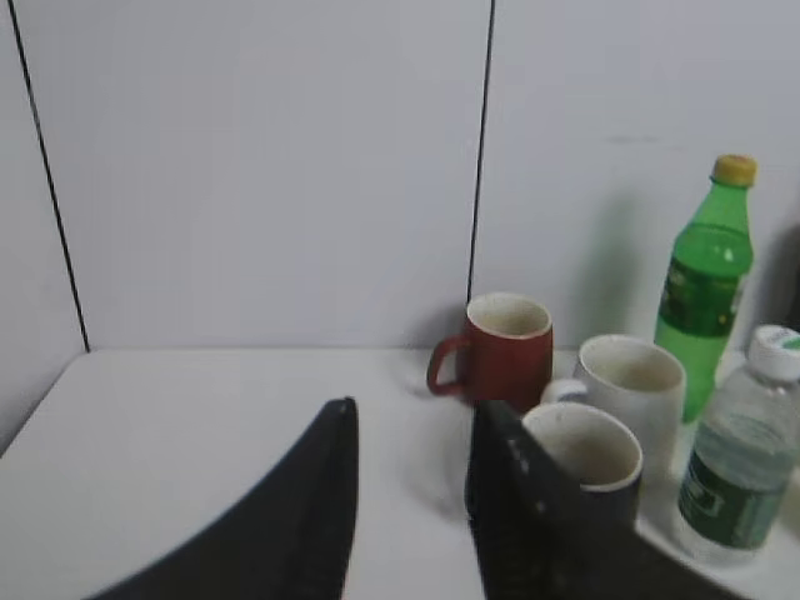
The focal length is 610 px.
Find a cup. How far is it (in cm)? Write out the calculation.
Pixel: (504, 344)
Opposite edges: (443, 340), (551, 359)
Apparent size = √((551 - 443)² + (359 - 340)²) = 110 px
True size ≈ 10.0 cm
Distance = focal length · true size / apparent size = 610 · 10.0 / 110 = 55.5 cm
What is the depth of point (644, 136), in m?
0.583
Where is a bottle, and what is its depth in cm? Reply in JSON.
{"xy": [713, 250], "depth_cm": 50.7}
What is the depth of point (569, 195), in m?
0.602
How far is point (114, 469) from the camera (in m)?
0.484
